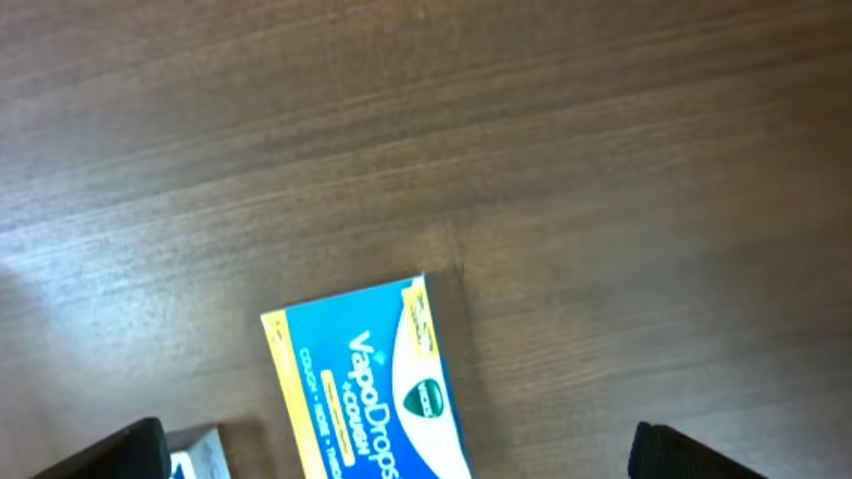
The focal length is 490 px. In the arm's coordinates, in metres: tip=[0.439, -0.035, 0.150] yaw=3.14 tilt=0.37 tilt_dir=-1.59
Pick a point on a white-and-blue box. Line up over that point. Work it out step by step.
White-and-blue box: at (354, 348)
Spot straight below the gripper: (412, 325)
Offset right in the image ≈ -0.027 m
Offset up in the image ≈ -0.011 m
Image right, in the arm's axes = (cos(yaw), sin(yaw)) = (cos(3.14), sin(3.14)) = (-1.000, 0.002)
Image up, in the arm's axes = (-sin(yaw), cos(yaw)) = (-0.002, -1.000)
Move = offset right · image right + offset up · image up = -0.027 · (-1.000, 0.002) + (-0.011) · (-0.002, -1.000) = (0.027, 0.011) m
Target = tip + move = (0.439, -0.035) + (0.027, 0.011) = (0.466, -0.024) m
Distance to move = √(0.027² + 0.011²) = 0.029 m
Lined up before moving (within 0.02 m)? 0.029 ≥ 0.02, so no
